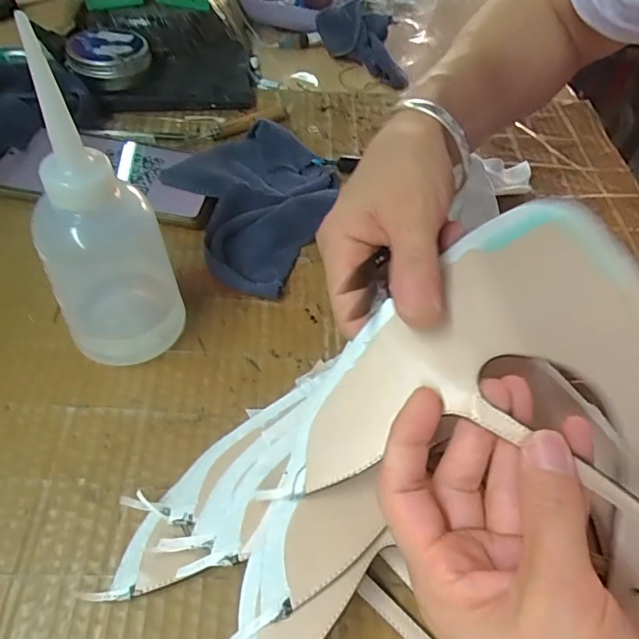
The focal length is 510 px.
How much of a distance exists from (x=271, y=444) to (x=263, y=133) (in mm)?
256

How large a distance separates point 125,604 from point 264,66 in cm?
52.3

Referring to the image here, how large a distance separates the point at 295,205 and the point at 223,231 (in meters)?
0.053

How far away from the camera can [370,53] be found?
519mm

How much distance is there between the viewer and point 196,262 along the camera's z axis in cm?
35.1

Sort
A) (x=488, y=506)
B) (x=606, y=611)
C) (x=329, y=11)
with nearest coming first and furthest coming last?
(x=606, y=611) → (x=488, y=506) → (x=329, y=11)

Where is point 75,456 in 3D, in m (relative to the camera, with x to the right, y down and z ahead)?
(-0.127, 0.071, 0.266)

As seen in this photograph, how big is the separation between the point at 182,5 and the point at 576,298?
0.440 m

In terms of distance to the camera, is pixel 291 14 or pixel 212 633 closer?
pixel 212 633

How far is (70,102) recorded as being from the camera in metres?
0.413

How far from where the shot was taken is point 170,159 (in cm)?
39.5

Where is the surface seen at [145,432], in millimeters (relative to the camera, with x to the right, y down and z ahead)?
(-93, 61, 275)

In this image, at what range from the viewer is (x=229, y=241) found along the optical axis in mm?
344

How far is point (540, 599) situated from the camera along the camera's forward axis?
15.3 cm

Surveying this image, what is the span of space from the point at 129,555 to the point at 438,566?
0.465 feet

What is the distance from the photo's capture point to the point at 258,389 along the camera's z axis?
296mm

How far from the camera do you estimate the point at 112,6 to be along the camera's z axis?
46.7 centimetres

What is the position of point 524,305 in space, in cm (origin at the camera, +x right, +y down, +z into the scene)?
(9.2, -0.6, 23.0)

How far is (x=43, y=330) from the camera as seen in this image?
307mm

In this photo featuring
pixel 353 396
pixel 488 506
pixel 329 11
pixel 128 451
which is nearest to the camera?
pixel 488 506

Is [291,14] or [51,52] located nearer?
[51,52]

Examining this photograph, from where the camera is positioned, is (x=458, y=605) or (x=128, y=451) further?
(x=128, y=451)

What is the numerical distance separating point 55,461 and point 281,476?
4.72 inches
